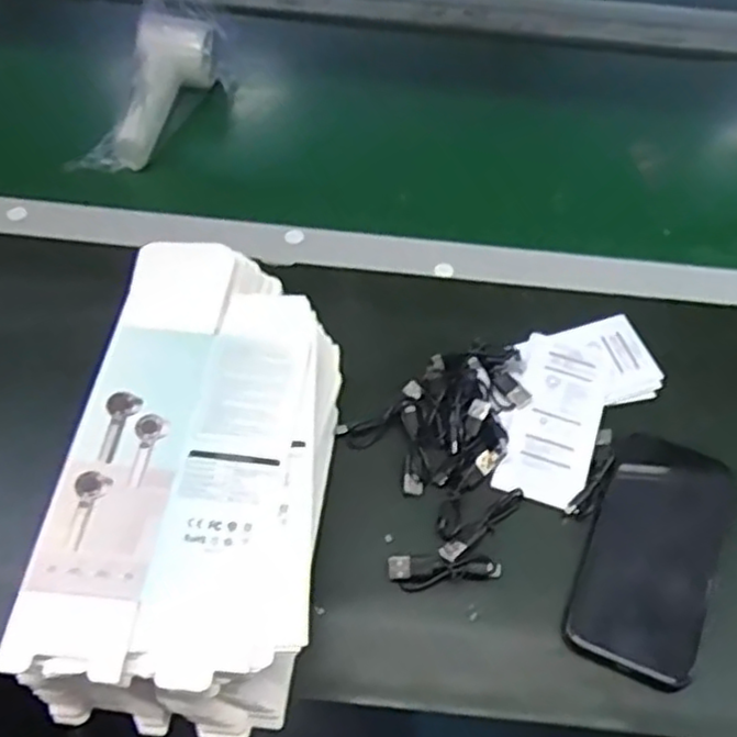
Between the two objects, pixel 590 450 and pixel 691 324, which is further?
pixel 691 324

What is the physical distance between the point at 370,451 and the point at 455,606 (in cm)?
11.0

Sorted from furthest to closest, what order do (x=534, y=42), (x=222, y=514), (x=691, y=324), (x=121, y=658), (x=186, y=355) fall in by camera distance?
1. (x=534, y=42)
2. (x=691, y=324)
3. (x=186, y=355)
4. (x=222, y=514)
5. (x=121, y=658)

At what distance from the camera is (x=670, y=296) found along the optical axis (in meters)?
0.563

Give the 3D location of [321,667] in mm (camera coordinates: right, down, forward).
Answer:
(-26, 166, 428)

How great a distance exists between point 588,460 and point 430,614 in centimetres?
14.3

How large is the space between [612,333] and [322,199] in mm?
381

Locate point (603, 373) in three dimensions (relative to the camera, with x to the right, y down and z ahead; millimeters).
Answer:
(162, 4, 524)

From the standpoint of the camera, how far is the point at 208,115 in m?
0.716

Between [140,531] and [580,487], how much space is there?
262mm

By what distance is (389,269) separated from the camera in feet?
1.908

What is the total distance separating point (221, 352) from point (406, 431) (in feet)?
0.418

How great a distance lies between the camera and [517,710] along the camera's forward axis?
42.3cm

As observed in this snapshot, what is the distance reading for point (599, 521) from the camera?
1.519 feet

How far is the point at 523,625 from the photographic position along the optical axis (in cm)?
43.1

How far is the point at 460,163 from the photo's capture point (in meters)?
0.852

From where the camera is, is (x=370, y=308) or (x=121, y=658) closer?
(x=121, y=658)

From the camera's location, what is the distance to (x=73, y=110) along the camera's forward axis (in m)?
0.963

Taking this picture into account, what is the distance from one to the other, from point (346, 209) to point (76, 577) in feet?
1.769

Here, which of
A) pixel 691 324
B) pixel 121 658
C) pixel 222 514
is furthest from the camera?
pixel 691 324

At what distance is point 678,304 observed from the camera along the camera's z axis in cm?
56.1

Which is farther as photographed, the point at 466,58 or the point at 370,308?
the point at 466,58

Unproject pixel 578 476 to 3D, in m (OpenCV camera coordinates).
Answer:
(0.133, 0.068, 0.482)
